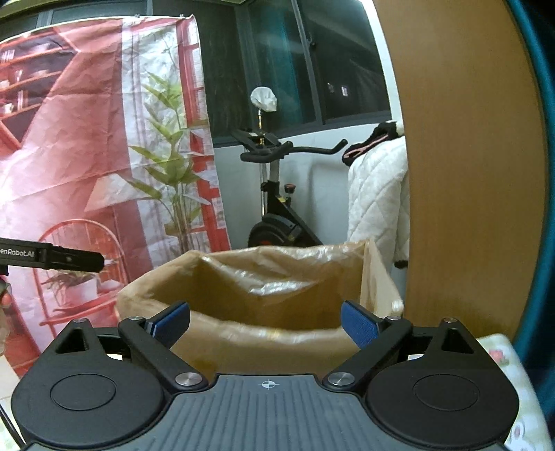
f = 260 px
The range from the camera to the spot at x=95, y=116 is 77.2 cm.
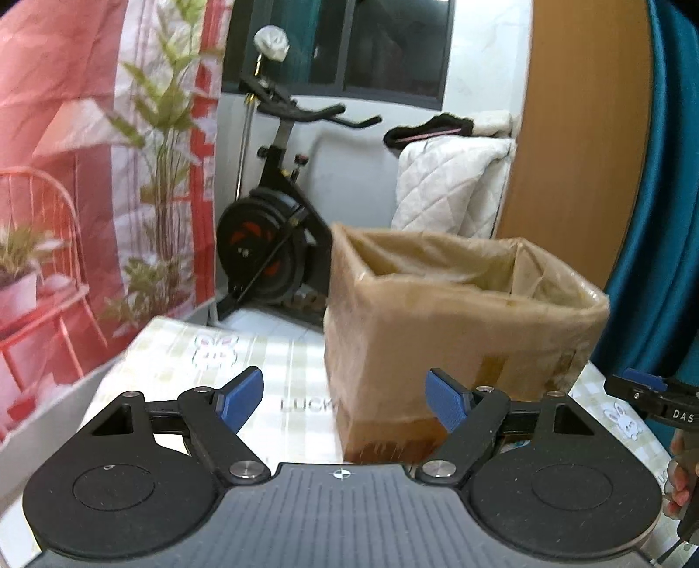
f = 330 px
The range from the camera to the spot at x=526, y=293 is 44.0 cm.
